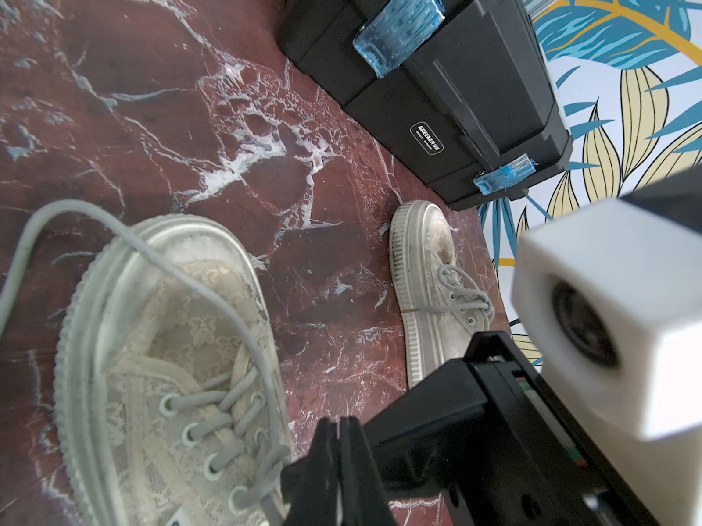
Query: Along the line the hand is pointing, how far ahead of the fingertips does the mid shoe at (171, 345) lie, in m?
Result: 0.048 m
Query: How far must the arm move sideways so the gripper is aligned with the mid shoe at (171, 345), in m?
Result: Left: 0.080 m
